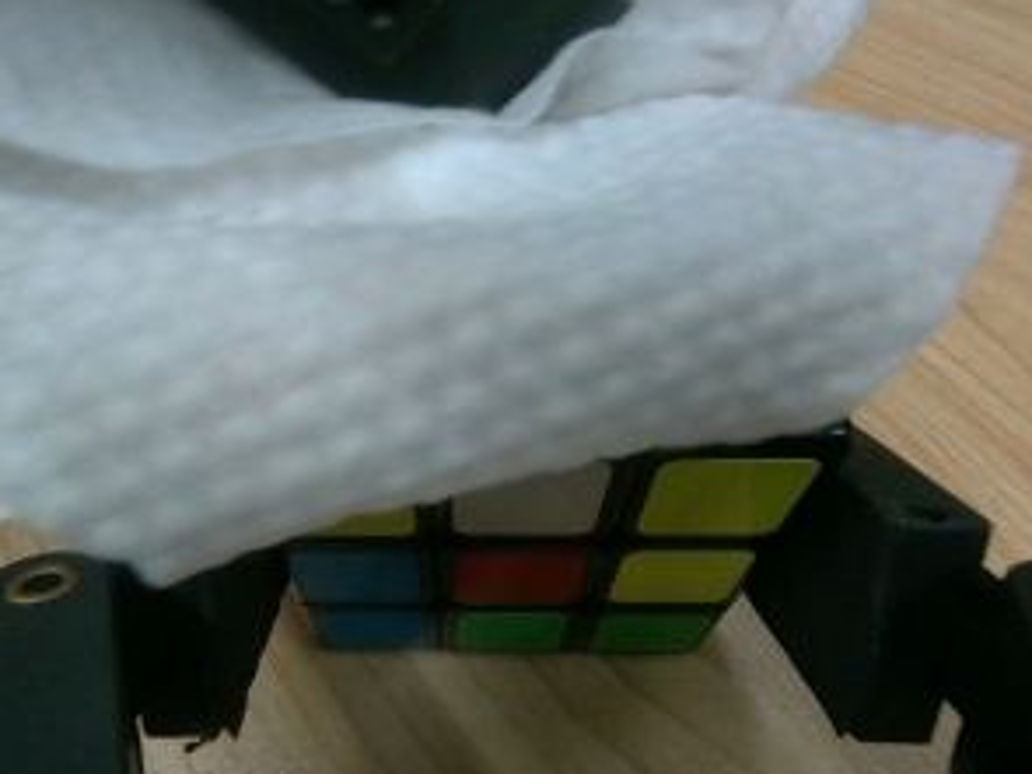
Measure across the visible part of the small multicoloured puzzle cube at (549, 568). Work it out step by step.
Physical size: about 5.0 cm
Edges: (305, 605), (765, 537)
Apparent size = sqrt((765 - 305)^2 + (605 - 537)^2) = 465 px
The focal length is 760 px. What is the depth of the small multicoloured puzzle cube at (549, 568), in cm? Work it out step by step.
Distance from the camera = focal length * physical size / apparent size = 760 * 5.0 / 465 = 8.2 cm
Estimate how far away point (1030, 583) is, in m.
0.06
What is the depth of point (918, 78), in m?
0.19
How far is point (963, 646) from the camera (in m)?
0.06
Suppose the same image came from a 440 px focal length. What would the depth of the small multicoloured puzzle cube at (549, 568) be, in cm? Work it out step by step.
Distance from the camera = focal length * physical size / apparent size = 440 * 5.0 / 465 = 4.7 cm
